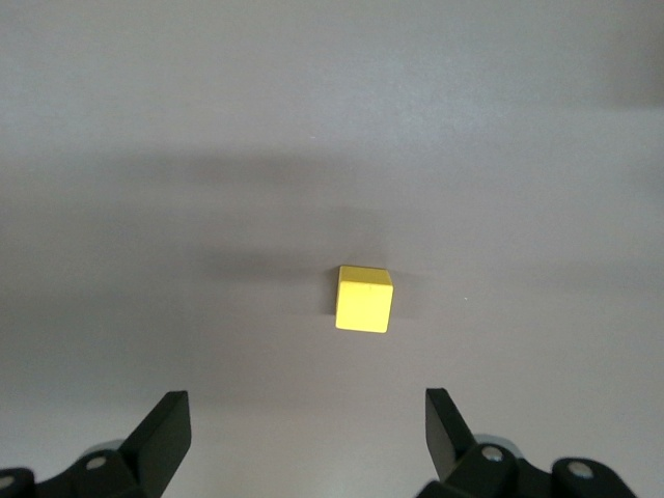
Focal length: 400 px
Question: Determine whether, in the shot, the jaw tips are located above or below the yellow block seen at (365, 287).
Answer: below

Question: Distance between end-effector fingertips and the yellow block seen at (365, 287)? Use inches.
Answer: around 8.4 in

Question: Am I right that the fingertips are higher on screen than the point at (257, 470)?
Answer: yes

